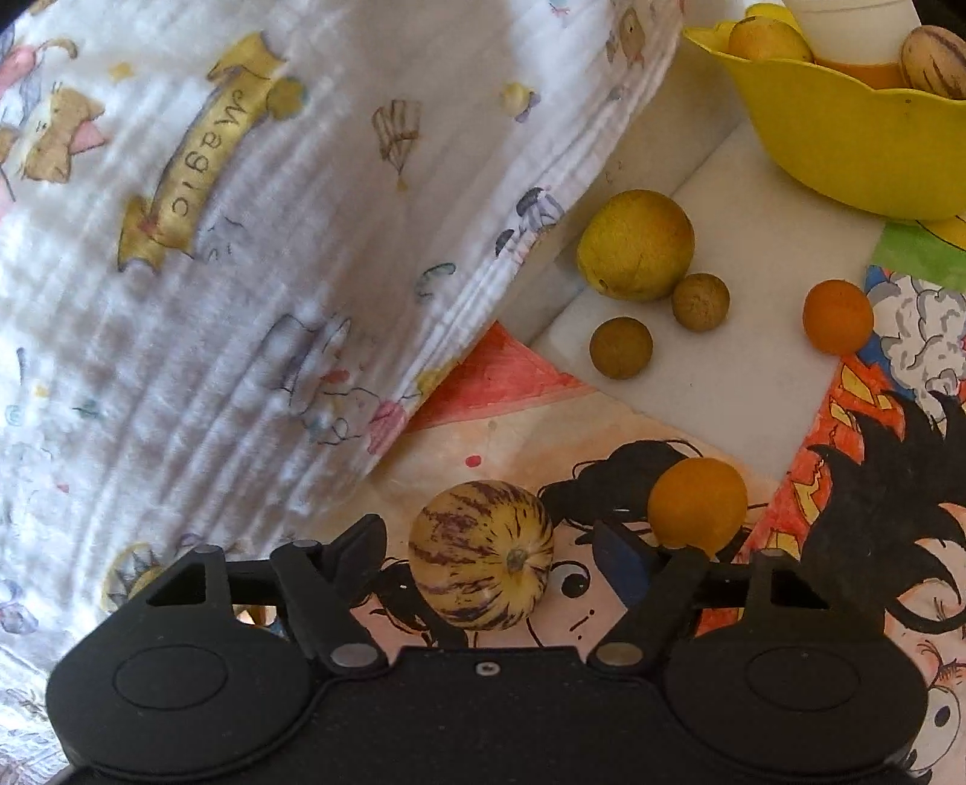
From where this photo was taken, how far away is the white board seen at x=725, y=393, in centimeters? 17 centimeters.
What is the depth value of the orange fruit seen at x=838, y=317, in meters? 0.14 meters.
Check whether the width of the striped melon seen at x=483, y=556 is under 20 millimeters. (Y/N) N.
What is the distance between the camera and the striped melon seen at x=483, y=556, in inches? 5 inches.
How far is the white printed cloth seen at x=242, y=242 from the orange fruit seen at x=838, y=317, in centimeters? 21 centimeters.
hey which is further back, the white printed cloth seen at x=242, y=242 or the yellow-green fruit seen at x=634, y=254 The yellow-green fruit.
